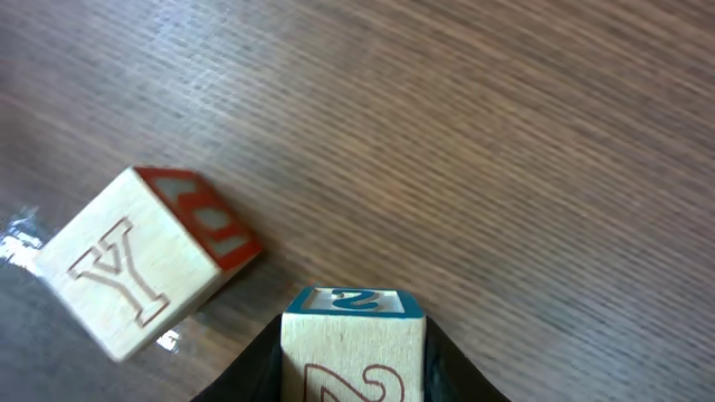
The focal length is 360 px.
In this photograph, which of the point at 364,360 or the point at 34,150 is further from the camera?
the point at 34,150

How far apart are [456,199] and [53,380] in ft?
0.427

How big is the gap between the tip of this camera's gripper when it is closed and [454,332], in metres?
0.029

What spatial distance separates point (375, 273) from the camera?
10.2cm

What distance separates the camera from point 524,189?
9.9 cm

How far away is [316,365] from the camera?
73 mm

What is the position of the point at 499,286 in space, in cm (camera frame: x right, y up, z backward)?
(4.1, -2.4, -10.0)

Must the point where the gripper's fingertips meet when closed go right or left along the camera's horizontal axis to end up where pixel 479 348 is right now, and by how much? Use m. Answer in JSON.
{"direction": "right", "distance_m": 0.036}

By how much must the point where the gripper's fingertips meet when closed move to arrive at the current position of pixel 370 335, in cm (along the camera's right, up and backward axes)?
(0.3, 0.8, 2.2)

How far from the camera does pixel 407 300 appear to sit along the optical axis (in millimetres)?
89

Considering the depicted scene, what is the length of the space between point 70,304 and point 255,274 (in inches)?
1.65

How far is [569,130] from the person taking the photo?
0.098 metres

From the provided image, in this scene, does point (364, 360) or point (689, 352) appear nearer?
point (364, 360)

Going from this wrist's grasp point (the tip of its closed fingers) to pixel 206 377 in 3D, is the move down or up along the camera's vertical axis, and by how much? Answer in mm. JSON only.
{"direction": "down", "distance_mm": 17}

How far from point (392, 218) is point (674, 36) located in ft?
0.292

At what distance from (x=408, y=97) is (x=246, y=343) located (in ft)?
0.274

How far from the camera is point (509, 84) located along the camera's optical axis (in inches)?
3.86

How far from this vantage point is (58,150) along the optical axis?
0.104 m

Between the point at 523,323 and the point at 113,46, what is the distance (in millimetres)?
140

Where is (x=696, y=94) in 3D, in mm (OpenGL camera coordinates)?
(92, 28, -96)

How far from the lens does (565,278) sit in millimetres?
100

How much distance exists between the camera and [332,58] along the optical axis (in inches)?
3.92

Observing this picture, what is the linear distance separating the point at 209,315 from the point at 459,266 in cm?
7.3

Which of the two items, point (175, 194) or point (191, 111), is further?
point (191, 111)

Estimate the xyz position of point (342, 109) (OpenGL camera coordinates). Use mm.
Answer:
(-3, 25, -100)
